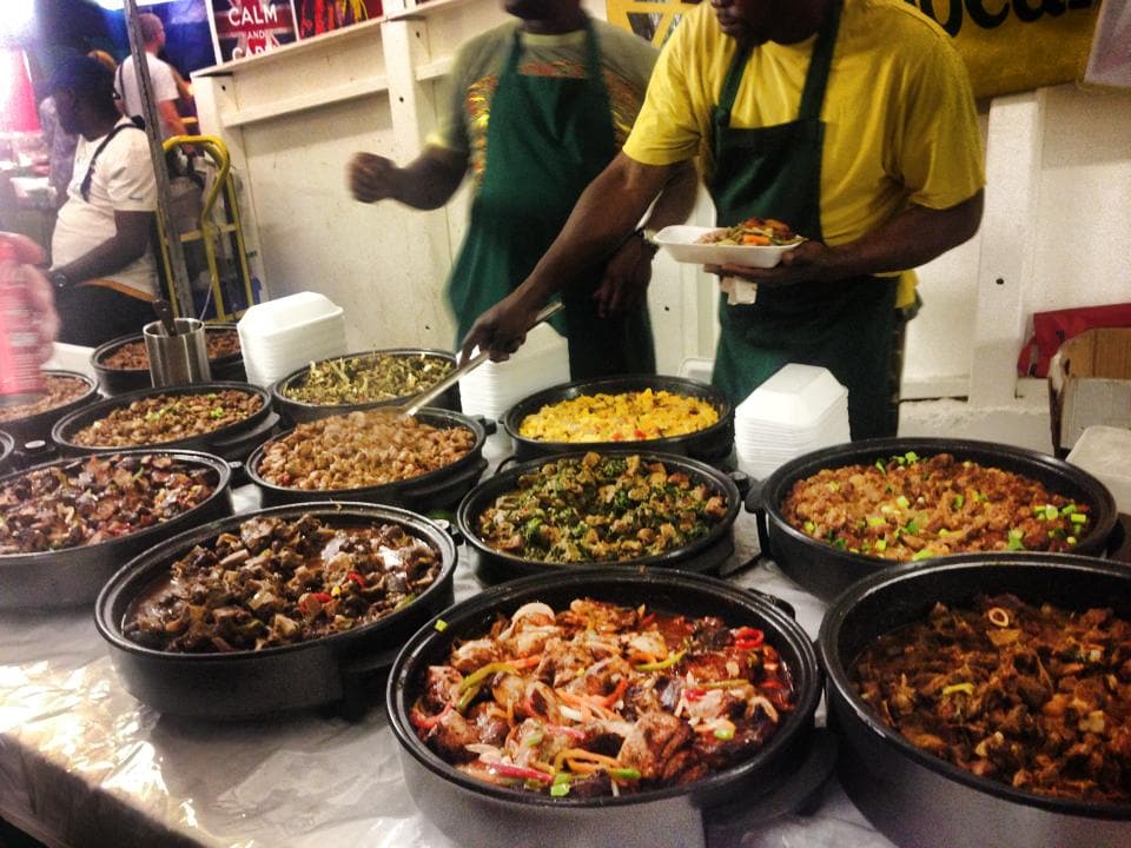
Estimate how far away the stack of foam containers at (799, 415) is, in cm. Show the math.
Endpoints: (733, 423), (849, 423)
True size ~ 27.5 cm
Size in the image = 849 - 733 = 116 px
Focal length ~ 900 px
Depth = focal length * true size / size in the image = 900 * 27.5 / 116 = 213.4 cm
